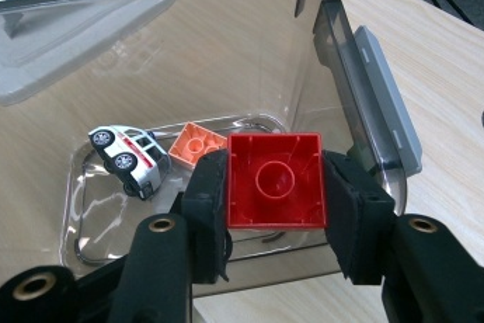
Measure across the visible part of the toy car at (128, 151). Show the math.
Real size ~ 6.0 cm
Opposite edges: (111, 126), (156, 190)
Size in the image = sqrt((156 - 111)**2 + (190 - 126)**2) = 78 px
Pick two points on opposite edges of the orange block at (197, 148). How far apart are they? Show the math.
Real size ~ 3.5 cm
Opposite edges: (185, 167), (209, 131)
Size in the image = sqrt((209 - 185)**2 + (167 - 131)**2) = 43 px
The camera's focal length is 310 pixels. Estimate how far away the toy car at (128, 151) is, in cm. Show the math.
Distance from the camera = focal length * real size / size in the image = 310 * 6.0 / 78 = 23.8 cm
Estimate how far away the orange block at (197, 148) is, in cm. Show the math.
Distance from the camera = focal length * real size / size in the image = 310 * 3.5 / 43 = 25.2 cm
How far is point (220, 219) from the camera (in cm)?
8.3
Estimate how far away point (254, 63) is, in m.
0.305
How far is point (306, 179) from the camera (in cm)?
10.3
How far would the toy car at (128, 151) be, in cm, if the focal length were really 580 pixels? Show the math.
Distance from the camera = focal length * real size / size in the image = 580 * 6.0 / 78 = 44.6 cm
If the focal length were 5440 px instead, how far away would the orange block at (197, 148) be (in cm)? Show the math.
Distance from the camera = focal length * real size / size in the image = 5440 * 3.5 / 43 = 442.8 cm
